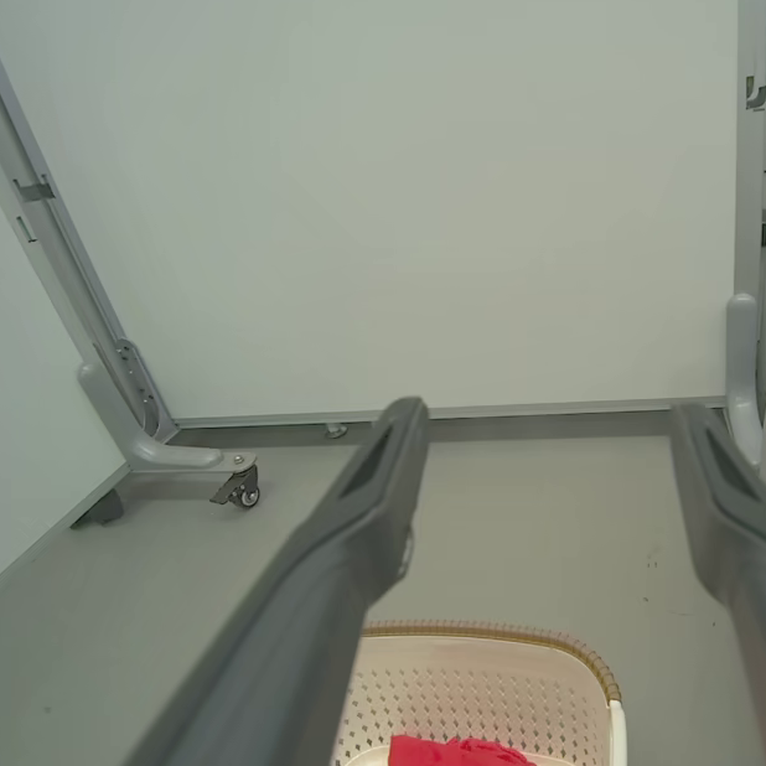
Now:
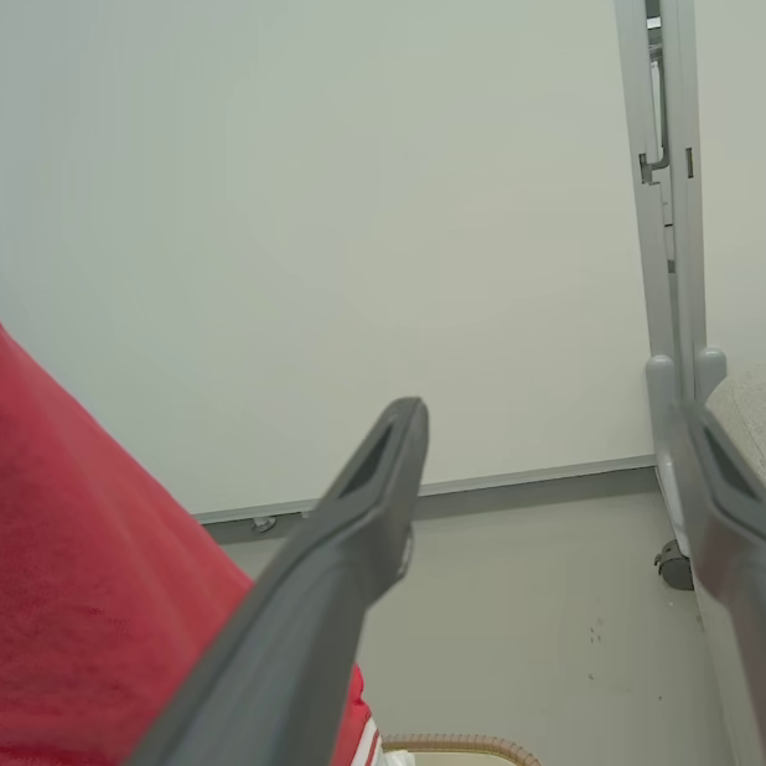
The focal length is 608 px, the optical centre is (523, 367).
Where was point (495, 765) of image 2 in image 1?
[557, 658]
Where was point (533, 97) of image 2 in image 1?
[640, 11]
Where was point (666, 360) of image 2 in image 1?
[749, 299]
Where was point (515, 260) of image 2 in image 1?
[603, 185]
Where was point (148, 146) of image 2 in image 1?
[249, 48]
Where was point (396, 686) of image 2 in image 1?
[456, 587]
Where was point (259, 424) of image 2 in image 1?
[338, 334]
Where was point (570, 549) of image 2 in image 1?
[631, 481]
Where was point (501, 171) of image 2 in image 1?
[598, 90]
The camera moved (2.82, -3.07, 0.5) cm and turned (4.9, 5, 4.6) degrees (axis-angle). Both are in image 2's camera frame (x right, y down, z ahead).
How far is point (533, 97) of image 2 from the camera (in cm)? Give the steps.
Match in image 1: (640, 11)
Lens distortion: small
Corrected for the turn = (640, 11) rotated by (-4.9, -5, -4.6) degrees = (557, 75)
Disparity in x = 557 - 533 = 24 px
Pixels from centre = 557 - 523 = 34 px
Depth = (focal length * move right - pixels from centre * move ahead) / disparity = (608 * 2.82 - 34 * 0.5) / 24 = (1714.56 - 17) / 24 = 1697.56 / 24 = 70.7 cm
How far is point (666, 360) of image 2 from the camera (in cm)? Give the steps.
Match in image 1: (749, 299)
Lens distortion: small
Corrected for the turn = (749, 299) rotated by (-4.9, -5, -4.6) degrees = (685, 337)
Disparity in y = 337 - 360 = -23 px
Pixels from centre = 337 - 367 = -30 px
Depth = (focal length * move down - pixels from centre * move ahead) / disparity = (608 * (-3.07) - (-30) * 0.5) / (-23) = (-1866.56 - (-15)) / (-23) = -1851.56 / (-23) = 80.5 cm
